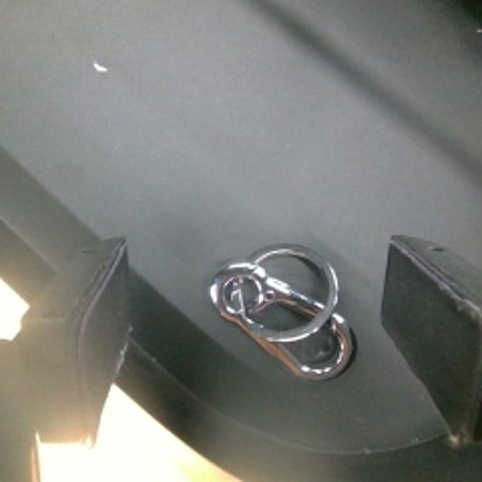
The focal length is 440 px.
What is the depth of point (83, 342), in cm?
7.1
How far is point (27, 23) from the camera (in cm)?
13.9
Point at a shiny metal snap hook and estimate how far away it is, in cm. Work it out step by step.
Location: (237, 302)
Edge pixels: (239, 261), (351, 350)
Size in pixels = √((351 − 239)² + (350 − 261)²) = 143 px
Real size ≈ 4.4 cm
Depth = focal length × real size / size in pixels = 440 × 4.4 / 143 = 13.5 cm
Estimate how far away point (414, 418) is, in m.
0.136
